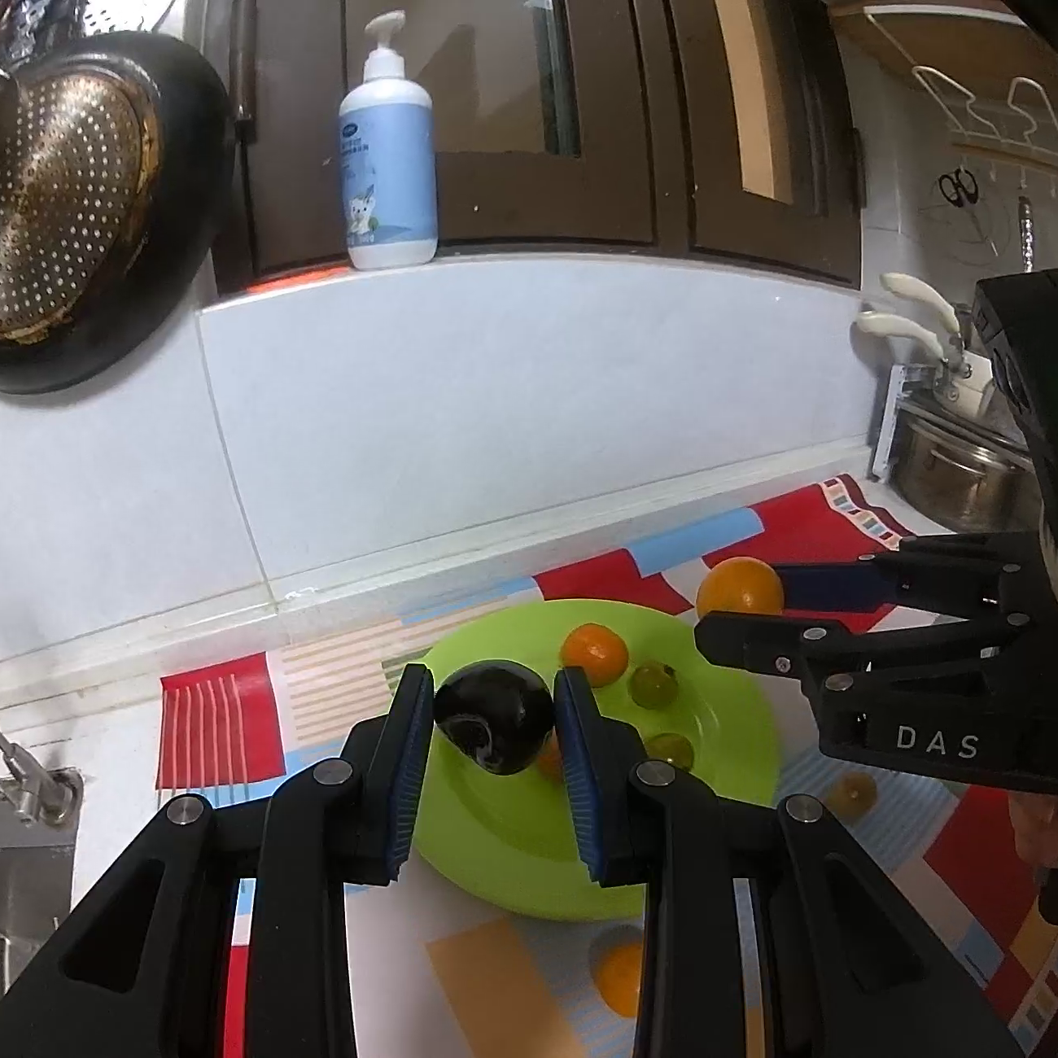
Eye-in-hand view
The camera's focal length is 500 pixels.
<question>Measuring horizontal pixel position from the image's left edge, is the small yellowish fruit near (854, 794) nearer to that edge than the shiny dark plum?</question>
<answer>no</answer>
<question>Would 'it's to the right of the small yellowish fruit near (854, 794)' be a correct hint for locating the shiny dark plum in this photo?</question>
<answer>no</answer>
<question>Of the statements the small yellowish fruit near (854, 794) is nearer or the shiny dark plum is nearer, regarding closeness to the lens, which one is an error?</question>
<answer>the small yellowish fruit is nearer</answer>
